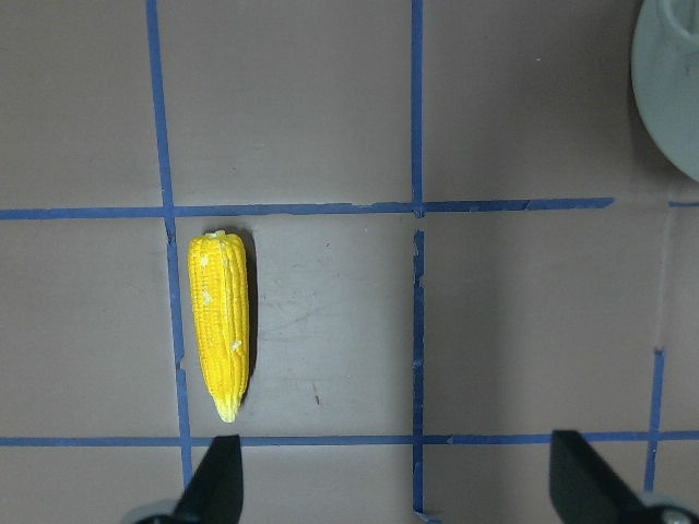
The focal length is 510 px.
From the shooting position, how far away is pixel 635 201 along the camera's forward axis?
1.570ft

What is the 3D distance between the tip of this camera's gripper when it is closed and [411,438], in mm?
387

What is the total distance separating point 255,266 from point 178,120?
154mm

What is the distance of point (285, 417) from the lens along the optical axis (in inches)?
20.60

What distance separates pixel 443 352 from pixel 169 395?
0.28 m

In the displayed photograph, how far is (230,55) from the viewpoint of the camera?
1.516 ft

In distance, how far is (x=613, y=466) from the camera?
1.723 ft

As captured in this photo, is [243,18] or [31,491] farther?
[31,491]

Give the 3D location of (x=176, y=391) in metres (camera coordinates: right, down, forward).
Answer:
(-0.181, 0.131, 0.521)

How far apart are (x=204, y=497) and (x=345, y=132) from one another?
0.40 m

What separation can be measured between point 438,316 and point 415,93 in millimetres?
213

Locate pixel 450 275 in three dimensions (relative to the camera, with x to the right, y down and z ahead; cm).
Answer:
(9.6, 1.1, 49.4)

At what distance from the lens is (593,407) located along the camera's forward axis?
515 mm

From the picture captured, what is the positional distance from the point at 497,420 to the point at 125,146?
0.46 meters

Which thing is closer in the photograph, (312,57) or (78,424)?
(312,57)

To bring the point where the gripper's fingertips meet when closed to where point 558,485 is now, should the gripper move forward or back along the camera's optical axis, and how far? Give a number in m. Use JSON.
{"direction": "back", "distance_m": 0.020}

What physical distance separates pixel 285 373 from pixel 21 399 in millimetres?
277

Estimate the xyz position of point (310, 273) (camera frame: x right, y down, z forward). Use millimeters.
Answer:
(-41, 9, 497)

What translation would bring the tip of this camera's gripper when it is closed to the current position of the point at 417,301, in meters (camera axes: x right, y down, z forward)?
(0.052, -0.020, 0.339)

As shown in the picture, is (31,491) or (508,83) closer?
(508,83)

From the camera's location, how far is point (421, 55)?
0.46m

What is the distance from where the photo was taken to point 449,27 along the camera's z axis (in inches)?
17.90

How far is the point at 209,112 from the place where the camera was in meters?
0.47

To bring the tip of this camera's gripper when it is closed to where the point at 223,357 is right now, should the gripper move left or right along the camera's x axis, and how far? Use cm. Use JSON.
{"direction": "left", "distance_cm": 13.3}

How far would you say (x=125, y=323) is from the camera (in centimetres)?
50.9
